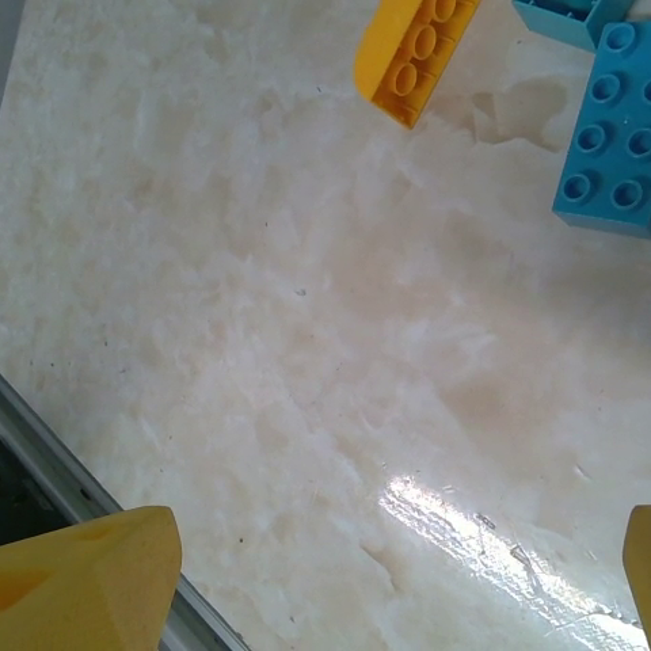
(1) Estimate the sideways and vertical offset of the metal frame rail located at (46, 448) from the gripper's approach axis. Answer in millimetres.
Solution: It's 268mm left and 182mm down.
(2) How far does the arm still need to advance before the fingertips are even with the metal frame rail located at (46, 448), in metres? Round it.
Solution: It's 0.26m.
